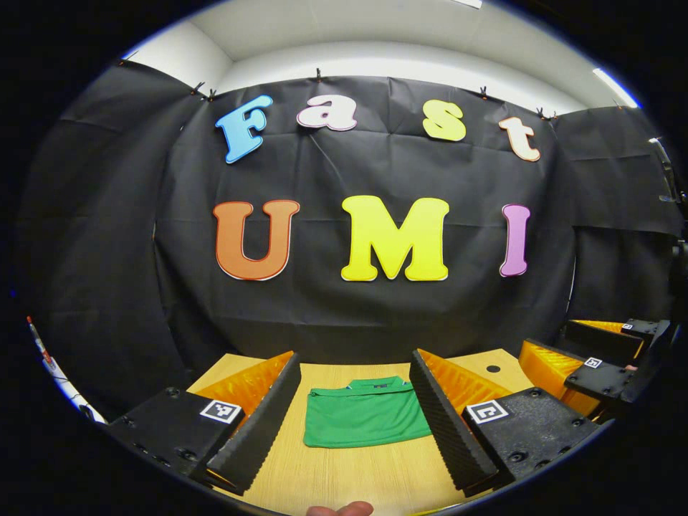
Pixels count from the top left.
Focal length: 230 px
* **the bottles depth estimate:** Not visible
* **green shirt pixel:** <367, 416>
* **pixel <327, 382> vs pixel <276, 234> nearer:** Pixel <327, 382>
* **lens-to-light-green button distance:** Not in this picture
